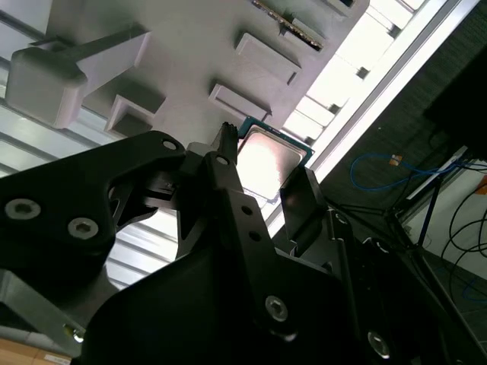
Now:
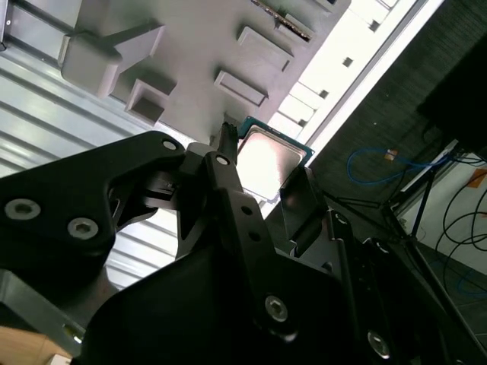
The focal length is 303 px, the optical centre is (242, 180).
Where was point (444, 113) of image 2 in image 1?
[452, 118]
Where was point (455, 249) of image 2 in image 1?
[461, 256]
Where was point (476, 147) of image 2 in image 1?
[484, 153]
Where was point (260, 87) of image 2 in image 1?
[262, 102]
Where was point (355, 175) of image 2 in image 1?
[359, 180]
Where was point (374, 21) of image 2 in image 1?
[394, 26]
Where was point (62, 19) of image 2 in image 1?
[29, 23]
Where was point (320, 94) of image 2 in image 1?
[331, 109]
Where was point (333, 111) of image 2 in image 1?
[345, 128]
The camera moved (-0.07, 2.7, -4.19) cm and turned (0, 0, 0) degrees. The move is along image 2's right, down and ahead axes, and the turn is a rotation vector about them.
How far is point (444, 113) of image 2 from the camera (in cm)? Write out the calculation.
Match in image 1: (452, 118)
Lens distortion: small
With the camera's turn undone = (452, 118) rotated by (0, 0, 0) degrees = (452, 118)
Parallax in x = 452 − 444 = 8 px, too small to triangulate
Estimated depth ≈ 111.5 cm
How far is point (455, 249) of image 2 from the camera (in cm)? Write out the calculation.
Match in image 1: (461, 256)
Lens distortion: small
With the camera's turn undone = (461, 256) rotated by (0, 0, 0) degrees = (461, 256)
Parallax in y = 256 − 249 = 7 px, too small to triangulate
Estimated depth ≈ 144.2 cm
